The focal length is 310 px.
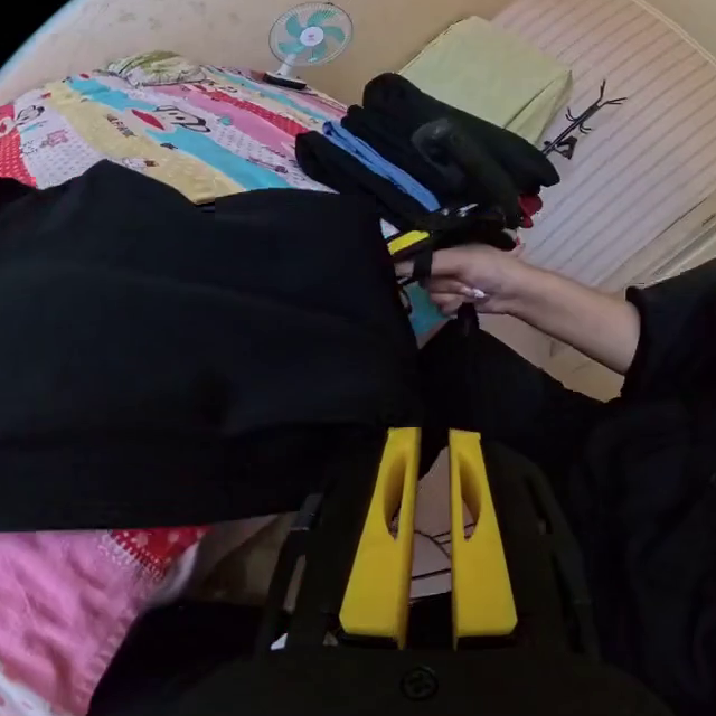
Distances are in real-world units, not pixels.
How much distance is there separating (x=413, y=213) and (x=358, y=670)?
0.571 m

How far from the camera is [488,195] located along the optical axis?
0.523 metres

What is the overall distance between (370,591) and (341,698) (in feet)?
0.088

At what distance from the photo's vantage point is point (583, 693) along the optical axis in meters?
0.022

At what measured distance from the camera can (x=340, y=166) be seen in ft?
1.706

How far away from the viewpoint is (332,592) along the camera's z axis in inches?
2.34

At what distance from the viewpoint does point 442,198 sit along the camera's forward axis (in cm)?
53.3

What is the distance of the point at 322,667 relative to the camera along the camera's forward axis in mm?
39

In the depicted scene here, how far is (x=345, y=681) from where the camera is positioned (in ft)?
0.116

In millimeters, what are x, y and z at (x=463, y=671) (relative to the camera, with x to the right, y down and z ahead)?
(15, 52, 33)

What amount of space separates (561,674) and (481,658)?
0.015m

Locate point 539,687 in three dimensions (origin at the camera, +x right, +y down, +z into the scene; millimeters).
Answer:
(28, 53, 26)

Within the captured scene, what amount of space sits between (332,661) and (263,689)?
1.5cm

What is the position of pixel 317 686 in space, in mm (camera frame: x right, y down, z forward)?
(-11, 54, 35)

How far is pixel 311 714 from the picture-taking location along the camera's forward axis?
1.20 inches

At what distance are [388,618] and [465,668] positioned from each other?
0.070 feet

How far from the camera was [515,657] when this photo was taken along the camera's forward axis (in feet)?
0.108
